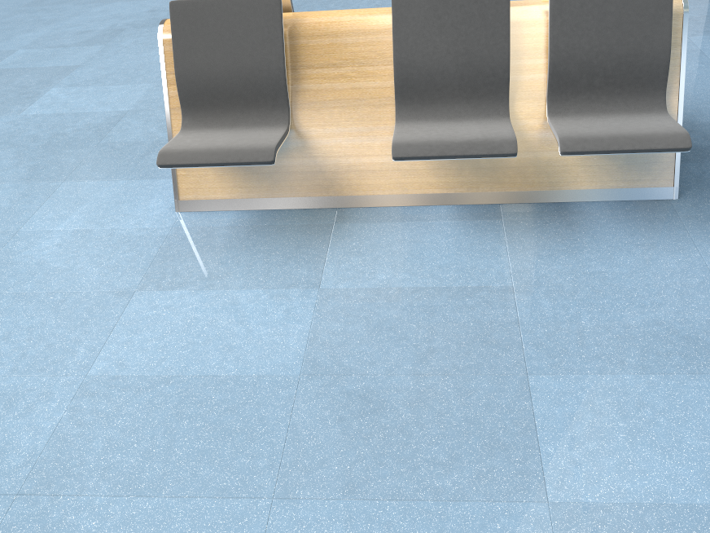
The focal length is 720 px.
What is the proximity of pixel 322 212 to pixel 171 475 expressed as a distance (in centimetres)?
153

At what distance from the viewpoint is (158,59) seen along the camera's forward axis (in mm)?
5472

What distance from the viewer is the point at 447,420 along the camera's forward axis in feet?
7.13

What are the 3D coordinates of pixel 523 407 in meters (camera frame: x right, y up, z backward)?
(0.51, -0.43, -2.19)

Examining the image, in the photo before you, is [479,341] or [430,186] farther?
[430,186]

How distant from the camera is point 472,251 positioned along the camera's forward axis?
2.93 metres

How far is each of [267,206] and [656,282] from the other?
1709 mm

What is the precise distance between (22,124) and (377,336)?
315 centimetres

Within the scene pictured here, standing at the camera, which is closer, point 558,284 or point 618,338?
point 618,338

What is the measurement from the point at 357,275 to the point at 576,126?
3.54ft

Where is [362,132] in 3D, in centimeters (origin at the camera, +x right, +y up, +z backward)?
(4, 60, -323)

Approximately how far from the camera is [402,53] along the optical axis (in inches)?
120

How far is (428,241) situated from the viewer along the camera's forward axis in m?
3.02

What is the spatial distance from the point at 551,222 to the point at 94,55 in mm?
4174

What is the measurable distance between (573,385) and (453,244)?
2.98 ft

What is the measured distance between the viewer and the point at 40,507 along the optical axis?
203 centimetres

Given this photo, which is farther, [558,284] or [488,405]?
[558,284]

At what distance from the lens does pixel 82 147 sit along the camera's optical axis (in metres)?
4.15

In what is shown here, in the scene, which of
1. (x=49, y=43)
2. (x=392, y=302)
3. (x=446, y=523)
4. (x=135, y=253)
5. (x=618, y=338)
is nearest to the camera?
(x=446, y=523)

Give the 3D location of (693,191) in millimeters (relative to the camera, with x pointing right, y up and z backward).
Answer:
(1511, 336, -3192)

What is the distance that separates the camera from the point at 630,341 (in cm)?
240

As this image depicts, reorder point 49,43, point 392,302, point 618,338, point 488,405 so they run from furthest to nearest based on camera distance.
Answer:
point 49,43 → point 392,302 → point 618,338 → point 488,405

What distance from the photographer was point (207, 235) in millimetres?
3201
